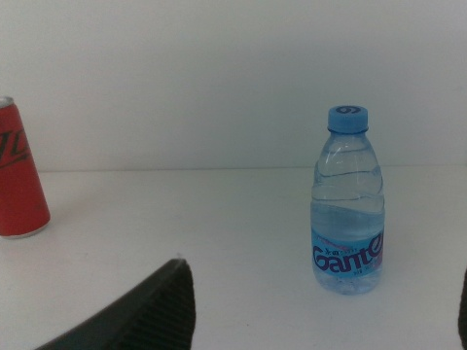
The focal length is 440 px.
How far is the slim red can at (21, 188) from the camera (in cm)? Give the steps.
True span: about 12.5 cm
Edges: (21, 122), (21, 234)
Span in the image = 234 - 122 = 112 px
Depth = focal length * true span / span in the image = 440 * 12.5 / 112 = 49.1 cm
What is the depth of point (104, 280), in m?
0.42
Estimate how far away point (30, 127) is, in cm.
64.4
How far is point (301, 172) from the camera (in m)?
0.65
